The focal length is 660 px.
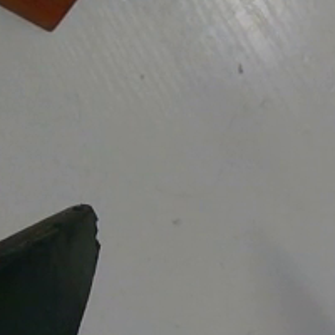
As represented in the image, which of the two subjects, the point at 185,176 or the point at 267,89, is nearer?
the point at 267,89

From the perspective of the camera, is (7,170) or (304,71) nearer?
(304,71)

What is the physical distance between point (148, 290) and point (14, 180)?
0.08 meters

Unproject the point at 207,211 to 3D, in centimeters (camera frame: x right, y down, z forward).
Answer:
(1.6, 1.7, 26.3)

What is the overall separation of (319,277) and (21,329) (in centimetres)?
15.0

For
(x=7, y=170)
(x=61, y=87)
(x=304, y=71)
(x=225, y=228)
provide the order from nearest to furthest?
(x=304, y=71)
(x=225, y=228)
(x=61, y=87)
(x=7, y=170)

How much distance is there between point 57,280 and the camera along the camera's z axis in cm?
13.5

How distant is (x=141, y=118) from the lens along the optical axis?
10.59 inches

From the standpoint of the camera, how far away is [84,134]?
28.3cm

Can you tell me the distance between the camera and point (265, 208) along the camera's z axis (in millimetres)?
251

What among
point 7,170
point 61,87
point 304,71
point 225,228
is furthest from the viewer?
point 7,170

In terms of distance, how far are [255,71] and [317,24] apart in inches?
1.15

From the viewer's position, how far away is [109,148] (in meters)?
0.28

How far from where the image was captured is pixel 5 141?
11.89 inches

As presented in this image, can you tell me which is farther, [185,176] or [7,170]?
[7,170]

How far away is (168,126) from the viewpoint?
0.26m

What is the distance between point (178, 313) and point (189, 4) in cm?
12.5

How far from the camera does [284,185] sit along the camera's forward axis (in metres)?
0.25

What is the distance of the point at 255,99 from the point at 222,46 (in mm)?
24

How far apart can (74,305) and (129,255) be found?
14.0 centimetres

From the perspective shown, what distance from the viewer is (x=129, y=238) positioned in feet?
0.93

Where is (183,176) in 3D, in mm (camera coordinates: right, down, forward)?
(7, 4, 265)

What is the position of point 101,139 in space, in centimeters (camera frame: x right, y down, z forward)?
(-2.6, -1.1, 27.9)
